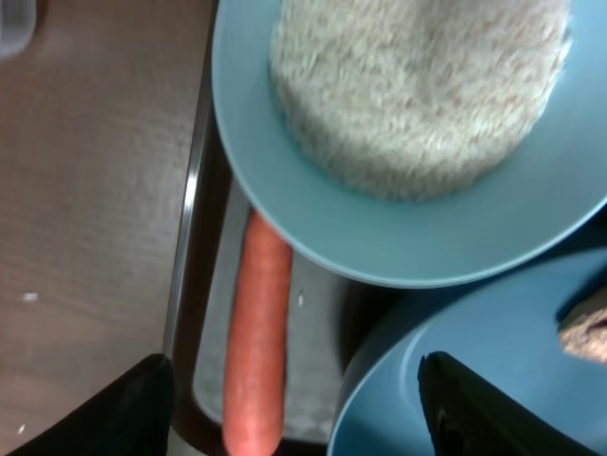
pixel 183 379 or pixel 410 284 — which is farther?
pixel 183 379

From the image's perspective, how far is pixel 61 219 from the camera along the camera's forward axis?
17.1 centimetres

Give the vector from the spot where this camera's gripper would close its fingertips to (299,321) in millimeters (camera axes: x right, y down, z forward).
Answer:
(0, 11, 102)

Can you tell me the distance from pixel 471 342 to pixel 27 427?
0.25m

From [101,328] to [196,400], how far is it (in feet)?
0.21

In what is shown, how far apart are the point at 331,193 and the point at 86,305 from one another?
0.428 ft

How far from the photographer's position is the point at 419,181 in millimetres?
153

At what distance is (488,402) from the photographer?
0.225ft

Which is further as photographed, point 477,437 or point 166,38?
point 166,38

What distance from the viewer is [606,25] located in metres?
0.12

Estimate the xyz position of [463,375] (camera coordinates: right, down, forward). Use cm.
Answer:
(3.1, 2.8, 7.9)

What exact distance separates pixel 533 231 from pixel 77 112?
164mm

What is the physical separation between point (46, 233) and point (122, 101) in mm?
70

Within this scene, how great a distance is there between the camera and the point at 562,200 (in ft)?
0.42

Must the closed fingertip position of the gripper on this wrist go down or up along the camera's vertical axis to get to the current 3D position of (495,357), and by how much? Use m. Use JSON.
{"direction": "down", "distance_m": 0.032}

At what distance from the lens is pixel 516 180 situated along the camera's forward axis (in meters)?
0.14

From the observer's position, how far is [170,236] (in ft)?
0.58

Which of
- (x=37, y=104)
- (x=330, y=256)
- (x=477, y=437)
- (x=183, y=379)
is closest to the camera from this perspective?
(x=477, y=437)

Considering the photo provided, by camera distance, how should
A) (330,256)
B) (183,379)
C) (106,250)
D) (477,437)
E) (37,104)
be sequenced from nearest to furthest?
1. (477,437)
2. (330,256)
3. (37,104)
4. (106,250)
5. (183,379)

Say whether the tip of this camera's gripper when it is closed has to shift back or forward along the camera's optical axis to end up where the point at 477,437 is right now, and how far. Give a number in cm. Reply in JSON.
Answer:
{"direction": "back", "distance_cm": 2.7}

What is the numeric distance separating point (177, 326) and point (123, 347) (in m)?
0.04

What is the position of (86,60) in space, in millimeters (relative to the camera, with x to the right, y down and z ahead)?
(-77, -59, 143)

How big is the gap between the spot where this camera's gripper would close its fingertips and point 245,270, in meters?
0.07

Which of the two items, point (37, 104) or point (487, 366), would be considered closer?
point (37, 104)

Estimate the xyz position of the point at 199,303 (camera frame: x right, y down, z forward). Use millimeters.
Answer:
(-47, 34, 186)

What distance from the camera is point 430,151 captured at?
14.8cm

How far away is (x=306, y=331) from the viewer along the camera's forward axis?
0.20m
